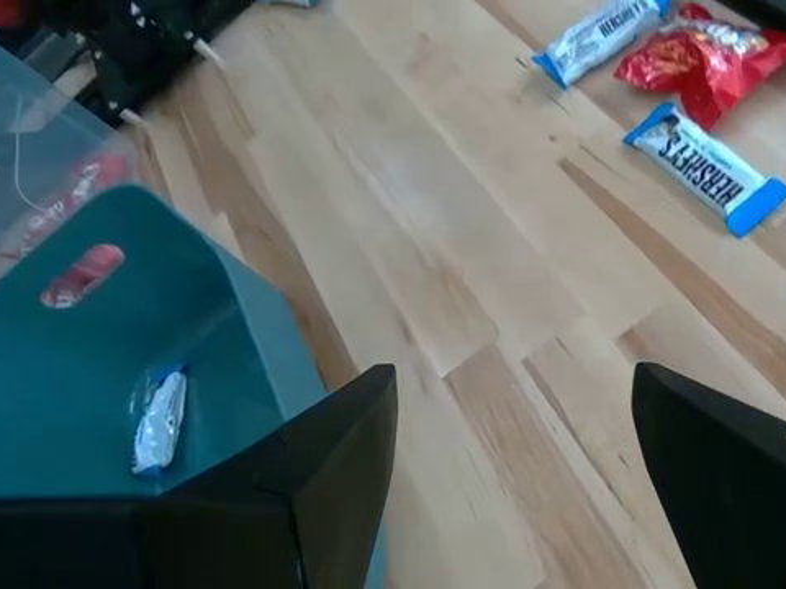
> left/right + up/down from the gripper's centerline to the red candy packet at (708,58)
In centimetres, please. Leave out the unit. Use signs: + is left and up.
-11.9, 7.6
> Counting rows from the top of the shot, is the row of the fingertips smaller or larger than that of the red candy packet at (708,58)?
larger
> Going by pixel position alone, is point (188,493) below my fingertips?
yes
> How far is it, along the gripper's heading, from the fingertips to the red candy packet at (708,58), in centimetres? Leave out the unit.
22.4
